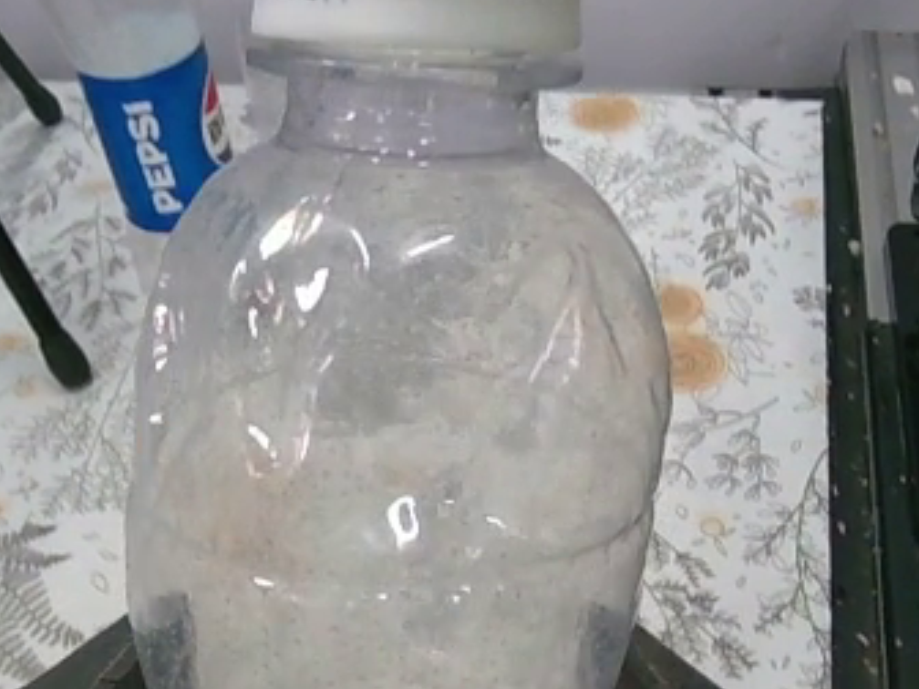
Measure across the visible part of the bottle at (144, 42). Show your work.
Real span ≈ 5.2 cm
Edges: (74, 67), (195, 25)
Apparent span = √((195 - 74)² + (67 - 25)²) = 128 px
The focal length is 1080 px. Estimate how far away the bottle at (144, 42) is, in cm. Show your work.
Depth = focal length × real span / apparent span = 1080 × 5.2 / 128 = 43.9 cm
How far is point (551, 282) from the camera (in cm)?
9.7
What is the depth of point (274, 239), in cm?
9.5
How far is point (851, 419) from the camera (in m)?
0.462
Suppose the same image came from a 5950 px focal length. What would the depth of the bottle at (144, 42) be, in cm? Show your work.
Depth = focal length × real span / apparent span = 5950 × 5.2 / 128 = 241.7 cm
